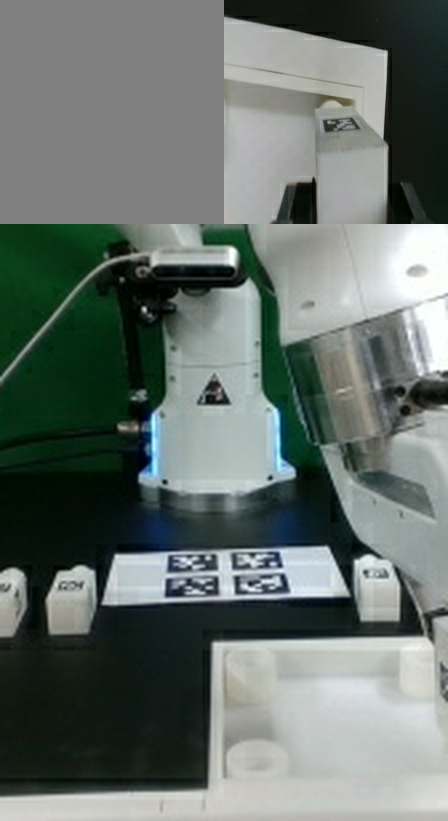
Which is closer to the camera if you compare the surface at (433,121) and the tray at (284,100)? the tray at (284,100)
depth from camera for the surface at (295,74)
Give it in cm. about 12.8 centimetres
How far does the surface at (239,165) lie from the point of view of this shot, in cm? about 15.1 centimetres
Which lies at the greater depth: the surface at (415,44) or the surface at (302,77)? the surface at (415,44)
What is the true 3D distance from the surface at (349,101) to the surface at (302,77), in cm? about 4.1 centimetres
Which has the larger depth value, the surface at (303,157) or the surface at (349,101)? the surface at (303,157)
